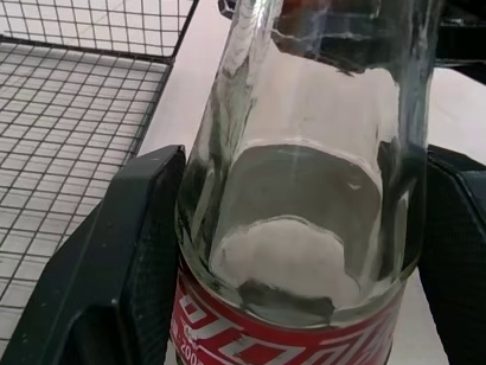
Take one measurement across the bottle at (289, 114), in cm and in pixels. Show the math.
Actual span ≈ 3.7 cm
Endpoints: (209, 100), (425, 140)
Apparent span = √((425 - 209)² + (140 - 100)²) = 220 px
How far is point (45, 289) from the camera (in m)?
0.060
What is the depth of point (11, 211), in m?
0.220
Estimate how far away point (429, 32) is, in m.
0.072
